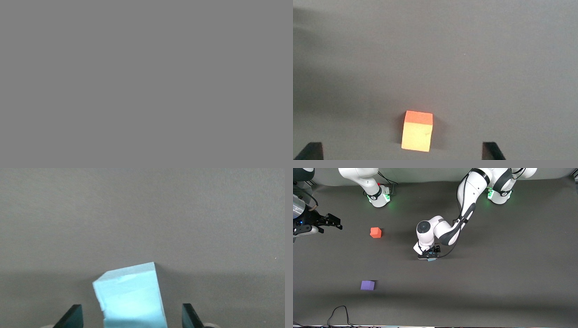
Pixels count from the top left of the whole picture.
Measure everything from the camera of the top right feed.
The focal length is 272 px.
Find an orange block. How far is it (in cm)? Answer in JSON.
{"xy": [418, 131], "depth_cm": 57.5}
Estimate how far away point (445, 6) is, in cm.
57.9
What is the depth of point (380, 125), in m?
0.640
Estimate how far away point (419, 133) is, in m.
0.575
